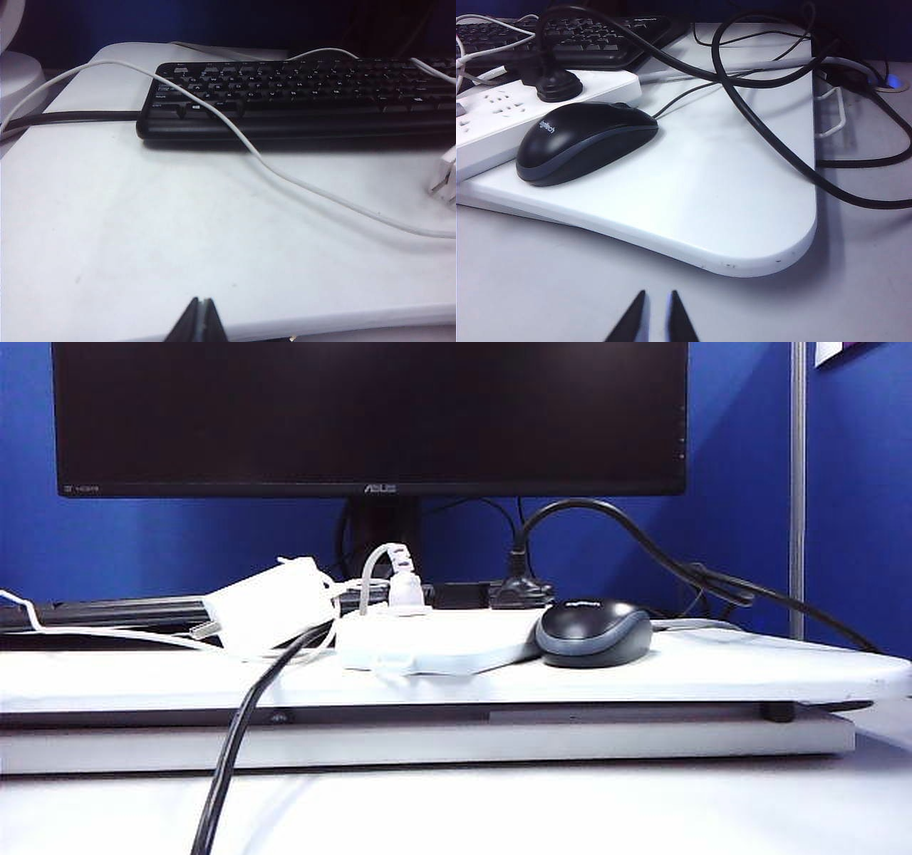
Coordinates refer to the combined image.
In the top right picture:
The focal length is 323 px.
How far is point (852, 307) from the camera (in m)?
0.21
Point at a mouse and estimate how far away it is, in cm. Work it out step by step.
Location: (584, 143)
Endpoints: (515, 166), (640, 110)
Size in the image = √((640 - 515)² + (166 - 110)²) = 137 px
Physical size ≈ 10.0 cm
Depth = focal length · physical size / size in the image = 323 · 10.0 / 137 = 23.6 cm
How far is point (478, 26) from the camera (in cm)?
45.1
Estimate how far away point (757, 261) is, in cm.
17.3
